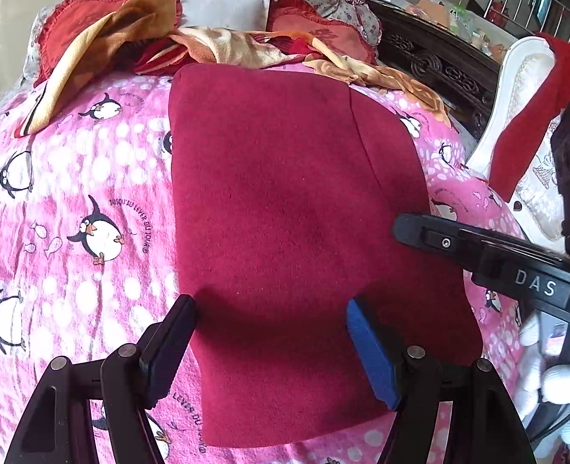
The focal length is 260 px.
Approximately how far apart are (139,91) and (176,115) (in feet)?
0.440

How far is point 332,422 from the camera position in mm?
100

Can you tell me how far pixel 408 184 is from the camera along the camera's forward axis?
16.8cm

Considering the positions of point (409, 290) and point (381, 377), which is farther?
point (409, 290)

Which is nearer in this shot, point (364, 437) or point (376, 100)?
point (364, 437)

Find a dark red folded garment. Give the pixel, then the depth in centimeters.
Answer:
[291, 222], 13.1 centimeters

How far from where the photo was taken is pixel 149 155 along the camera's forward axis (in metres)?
0.188

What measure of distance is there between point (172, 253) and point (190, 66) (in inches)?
5.97

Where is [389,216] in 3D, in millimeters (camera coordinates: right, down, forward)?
(64, -9, 150)

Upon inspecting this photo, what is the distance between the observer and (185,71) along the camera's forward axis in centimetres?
16.5

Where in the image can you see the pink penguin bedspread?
[46,222]

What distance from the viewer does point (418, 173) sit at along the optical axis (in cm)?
17.6

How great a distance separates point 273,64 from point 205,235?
0.326 m

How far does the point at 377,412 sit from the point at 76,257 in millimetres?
226

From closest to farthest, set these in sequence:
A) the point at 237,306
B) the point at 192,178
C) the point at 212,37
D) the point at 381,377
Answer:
the point at 381,377 < the point at 237,306 < the point at 192,178 < the point at 212,37

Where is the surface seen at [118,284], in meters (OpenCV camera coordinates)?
(-0.115, 0.036, 0.150)

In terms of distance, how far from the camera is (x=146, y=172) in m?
0.185

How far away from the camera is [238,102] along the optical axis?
15.4cm

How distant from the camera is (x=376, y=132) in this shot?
17.9 centimetres
